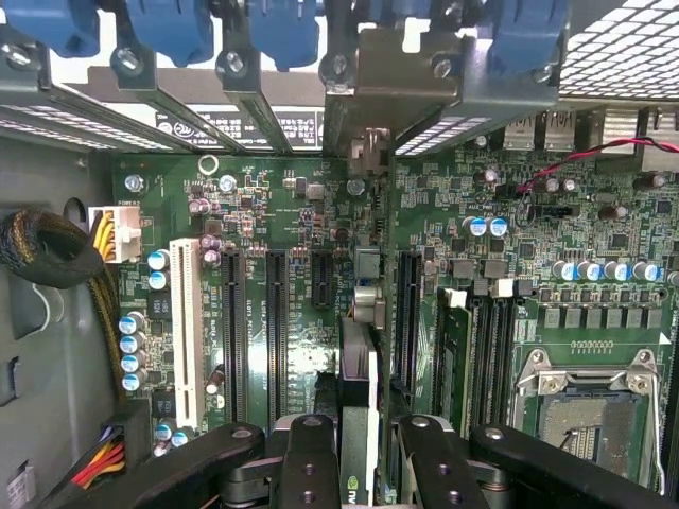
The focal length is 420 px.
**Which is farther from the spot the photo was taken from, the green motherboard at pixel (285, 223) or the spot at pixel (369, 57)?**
the green motherboard at pixel (285, 223)

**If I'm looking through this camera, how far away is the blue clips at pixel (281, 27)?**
70 millimeters

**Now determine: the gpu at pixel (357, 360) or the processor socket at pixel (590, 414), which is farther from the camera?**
the processor socket

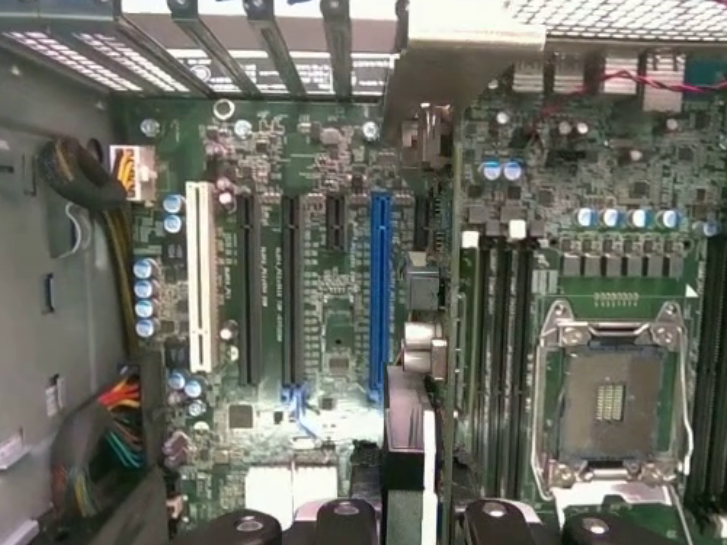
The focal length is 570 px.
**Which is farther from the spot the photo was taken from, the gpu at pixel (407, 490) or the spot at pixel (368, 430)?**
the spot at pixel (368, 430)

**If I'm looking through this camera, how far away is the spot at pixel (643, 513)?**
285 millimeters

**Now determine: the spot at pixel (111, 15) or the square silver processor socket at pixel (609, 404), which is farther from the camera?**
the square silver processor socket at pixel (609, 404)

